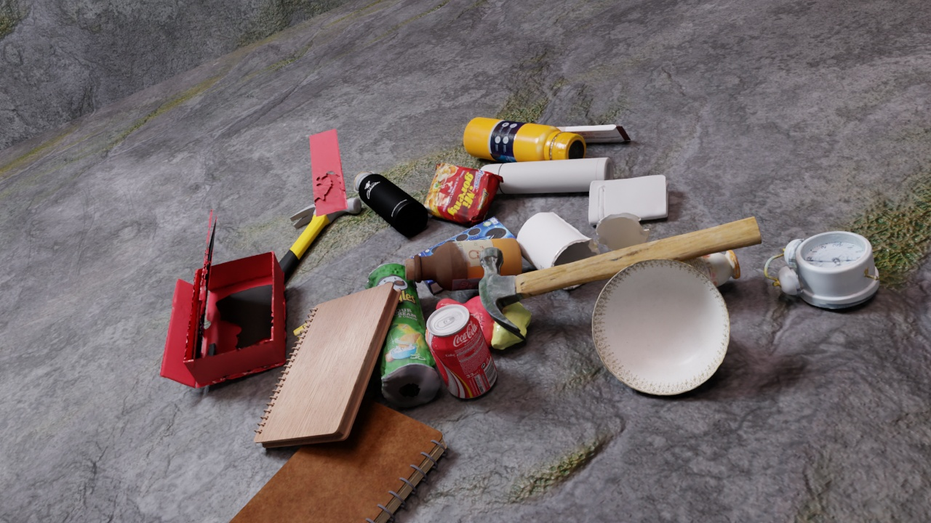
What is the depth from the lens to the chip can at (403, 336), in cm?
87.2
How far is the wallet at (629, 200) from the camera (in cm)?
99.2
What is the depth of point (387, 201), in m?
1.163
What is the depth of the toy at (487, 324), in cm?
86.4
